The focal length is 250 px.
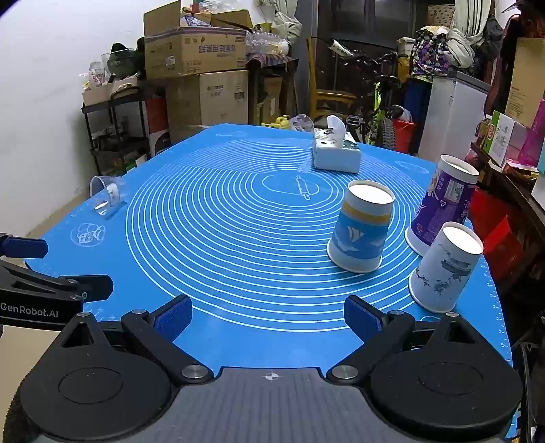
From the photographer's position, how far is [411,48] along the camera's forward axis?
1651 millimetres

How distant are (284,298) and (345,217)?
0.341ft

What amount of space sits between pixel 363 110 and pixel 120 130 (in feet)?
5.037

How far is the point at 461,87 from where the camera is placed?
93.3 centimetres

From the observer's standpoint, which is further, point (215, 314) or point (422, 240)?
point (422, 240)

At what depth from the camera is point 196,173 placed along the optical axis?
0.462 m

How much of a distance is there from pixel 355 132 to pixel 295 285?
1.186 m

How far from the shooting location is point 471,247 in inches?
7.48

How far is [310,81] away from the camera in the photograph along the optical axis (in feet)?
5.994

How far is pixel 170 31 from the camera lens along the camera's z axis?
0.735 m

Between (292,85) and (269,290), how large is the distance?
2096mm

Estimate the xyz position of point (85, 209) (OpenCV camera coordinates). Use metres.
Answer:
(-0.337, -0.054, 0.366)

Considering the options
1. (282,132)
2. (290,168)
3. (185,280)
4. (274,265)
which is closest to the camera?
(185,280)

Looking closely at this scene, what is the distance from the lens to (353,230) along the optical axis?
9.98 inches

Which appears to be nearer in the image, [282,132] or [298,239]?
[298,239]

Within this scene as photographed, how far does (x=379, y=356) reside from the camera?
2.51 inches

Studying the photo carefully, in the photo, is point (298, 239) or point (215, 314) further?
point (298, 239)

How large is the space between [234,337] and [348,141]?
43.5 cm

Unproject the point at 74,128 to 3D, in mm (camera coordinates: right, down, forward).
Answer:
(-1059, -592, 954)

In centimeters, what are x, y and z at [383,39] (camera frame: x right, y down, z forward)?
(130.1, -234.9, 208.7)

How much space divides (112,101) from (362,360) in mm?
1249

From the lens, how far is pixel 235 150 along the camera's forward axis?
0.566 m

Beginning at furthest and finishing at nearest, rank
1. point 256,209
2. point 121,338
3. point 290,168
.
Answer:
point 290,168, point 256,209, point 121,338
